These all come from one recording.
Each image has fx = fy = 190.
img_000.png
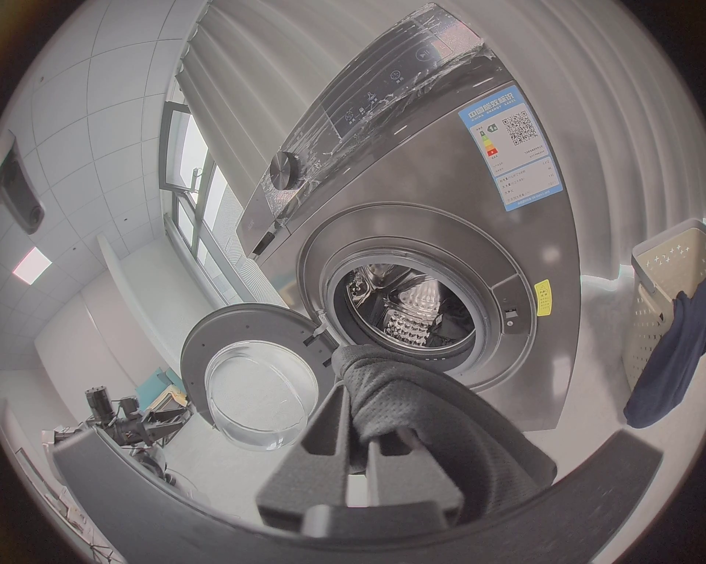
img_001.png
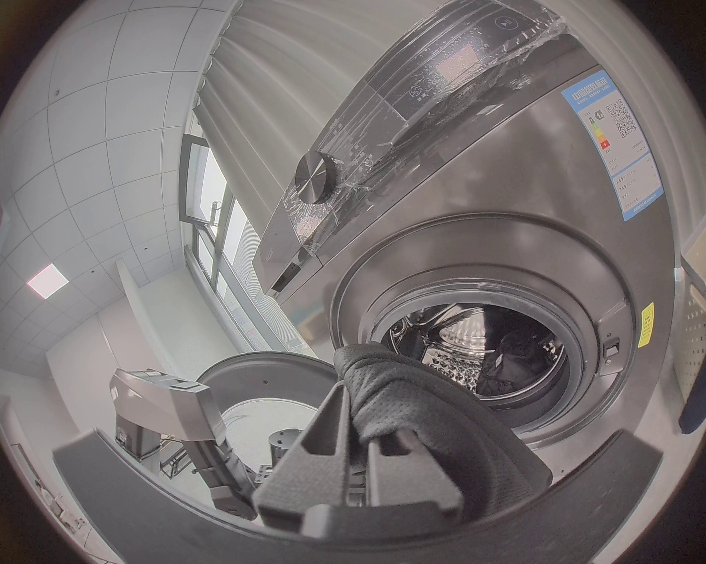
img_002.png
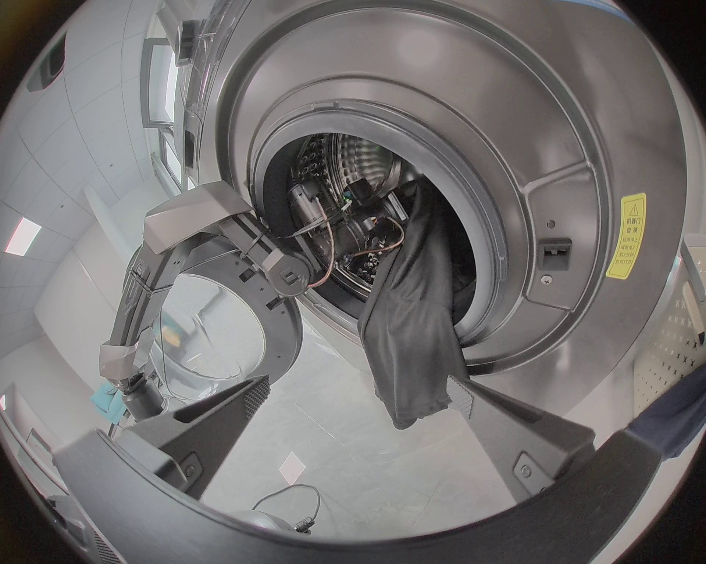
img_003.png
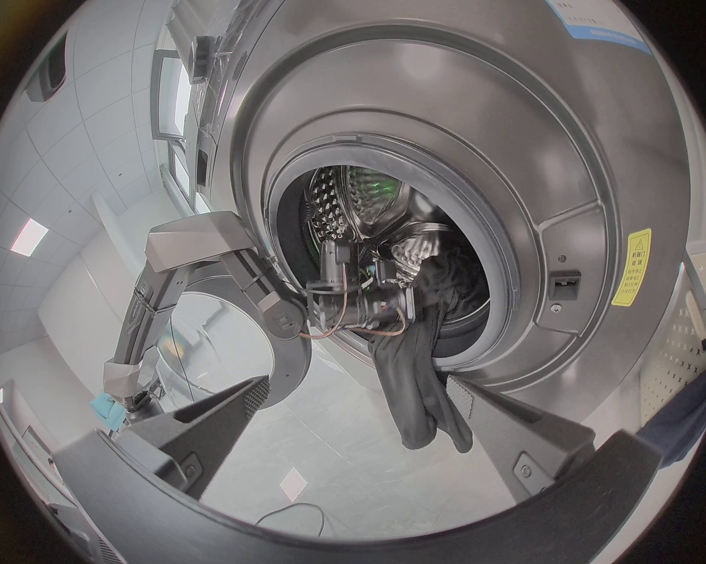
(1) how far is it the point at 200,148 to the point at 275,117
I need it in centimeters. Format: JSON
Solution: {"result_cm": 16.8}
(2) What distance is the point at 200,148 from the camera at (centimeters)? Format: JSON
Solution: {"result_cm": 19.3}
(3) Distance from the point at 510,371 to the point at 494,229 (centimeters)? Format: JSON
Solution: {"result_cm": 17.7}
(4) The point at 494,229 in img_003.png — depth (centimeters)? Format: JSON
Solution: {"result_cm": 9.8}
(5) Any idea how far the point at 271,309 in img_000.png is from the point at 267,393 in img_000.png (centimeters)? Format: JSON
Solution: {"result_cm": 22.3}
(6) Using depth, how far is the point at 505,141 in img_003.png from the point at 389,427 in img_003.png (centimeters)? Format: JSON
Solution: {"result_cm": 56.7}
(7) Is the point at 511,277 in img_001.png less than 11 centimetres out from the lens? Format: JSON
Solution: {"result": false}
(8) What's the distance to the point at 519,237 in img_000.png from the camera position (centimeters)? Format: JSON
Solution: {"result_cm": 16.6}
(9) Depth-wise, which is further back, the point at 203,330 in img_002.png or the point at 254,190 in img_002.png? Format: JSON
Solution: {"result": "point at 203,330 in img_002.png"}
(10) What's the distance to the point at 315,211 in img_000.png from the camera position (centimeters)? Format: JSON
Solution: {"result_cm": 27.9}
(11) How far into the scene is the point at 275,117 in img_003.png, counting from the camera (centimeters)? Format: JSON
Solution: {"result_cm": 13.0}
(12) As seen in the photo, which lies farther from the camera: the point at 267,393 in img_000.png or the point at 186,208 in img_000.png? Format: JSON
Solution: {"result": "point at 186,208 in img_000.png"}
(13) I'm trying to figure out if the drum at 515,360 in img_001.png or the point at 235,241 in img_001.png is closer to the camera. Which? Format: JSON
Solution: {"result": "drum at 515,360 in img_001.png"}
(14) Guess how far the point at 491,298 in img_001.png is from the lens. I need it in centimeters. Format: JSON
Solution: {"result_cm": 15.9}
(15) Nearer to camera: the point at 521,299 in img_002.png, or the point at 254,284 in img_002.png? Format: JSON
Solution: {"result": "point at 521,299 in img_002.png"}
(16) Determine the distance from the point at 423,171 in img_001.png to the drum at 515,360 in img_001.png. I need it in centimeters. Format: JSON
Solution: {"result_cm": 40.7}
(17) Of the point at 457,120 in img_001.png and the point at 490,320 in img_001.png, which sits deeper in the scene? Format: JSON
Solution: {"result": "point at 490,320 in img_001.png"}
